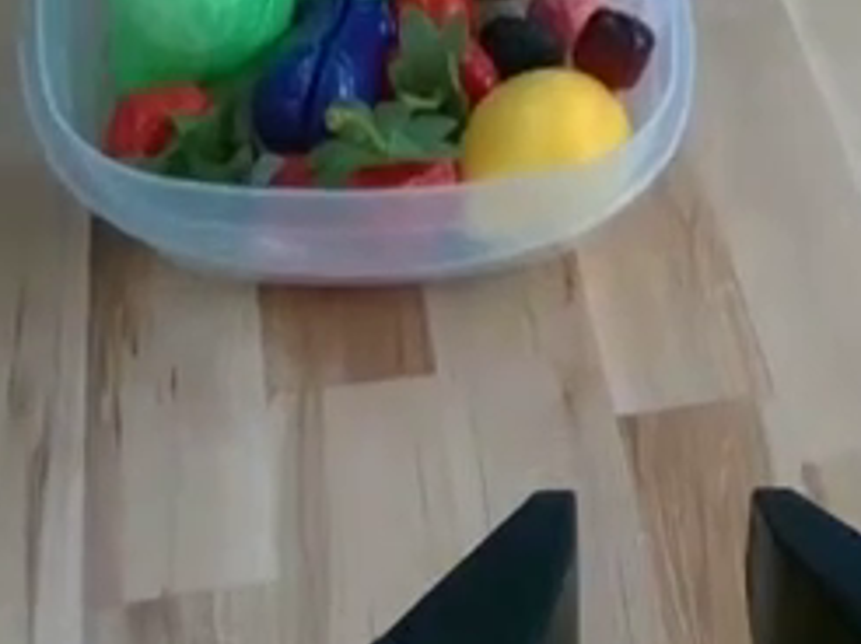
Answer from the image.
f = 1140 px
Give the true size of the yellow lemon along its longest axis. Answer in inches. Number only. Answer: 1.6
distance camera the yellow lemon
Answer in inches. Number only. Answer: 11.2
Please report the distance between the lens and the tupperware. Answer in inches. Number only. Answer: 10.1
